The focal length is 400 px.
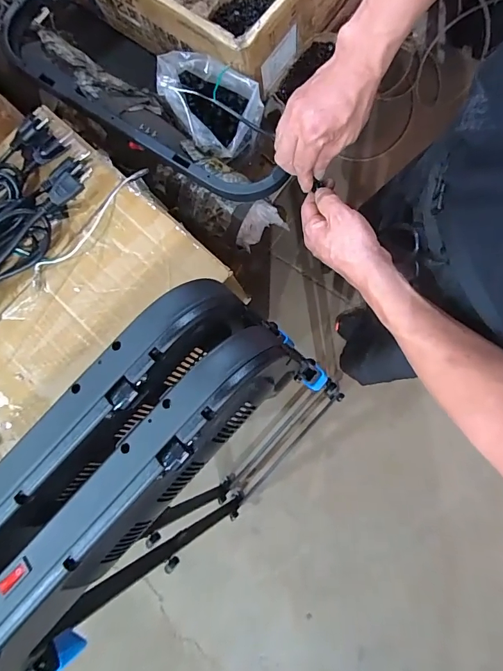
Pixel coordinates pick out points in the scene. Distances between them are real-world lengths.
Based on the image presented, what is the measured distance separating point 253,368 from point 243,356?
1.4 centimetres

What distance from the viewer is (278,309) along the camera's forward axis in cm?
137.3

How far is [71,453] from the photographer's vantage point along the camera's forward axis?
371mm

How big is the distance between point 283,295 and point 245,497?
649 mm

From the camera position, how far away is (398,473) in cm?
154.1

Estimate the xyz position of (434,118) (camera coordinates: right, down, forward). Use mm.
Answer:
(657, -789, 1312)

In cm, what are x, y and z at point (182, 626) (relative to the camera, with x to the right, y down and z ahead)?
(-20.1, 83.4, 137.9)

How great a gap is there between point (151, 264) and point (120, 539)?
0.272m

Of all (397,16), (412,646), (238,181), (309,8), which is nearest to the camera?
(397,16)

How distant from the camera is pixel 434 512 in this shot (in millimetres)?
1496

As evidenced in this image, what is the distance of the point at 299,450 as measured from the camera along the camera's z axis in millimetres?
1391

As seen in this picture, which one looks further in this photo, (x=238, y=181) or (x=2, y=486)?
(x=238, y=181)

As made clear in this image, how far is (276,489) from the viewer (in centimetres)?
143.0

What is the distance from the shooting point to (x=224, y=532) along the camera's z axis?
4.401 ft

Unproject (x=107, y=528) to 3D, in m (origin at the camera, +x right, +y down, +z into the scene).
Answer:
(-0.117, 0.149, 0.367)

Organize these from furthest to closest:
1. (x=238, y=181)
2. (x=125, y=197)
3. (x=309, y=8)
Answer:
(x=309, y=8) → (x=238, y=181) → (x=125, y=197)

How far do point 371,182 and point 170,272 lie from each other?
1.171 m

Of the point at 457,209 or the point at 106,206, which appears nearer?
the point at 457,209

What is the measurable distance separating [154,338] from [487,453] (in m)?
0.305

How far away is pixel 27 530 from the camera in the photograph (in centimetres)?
40.0

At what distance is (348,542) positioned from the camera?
143.9 cm

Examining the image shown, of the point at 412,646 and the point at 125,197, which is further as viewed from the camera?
the point at 412,646

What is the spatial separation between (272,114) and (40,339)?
0.606 meters
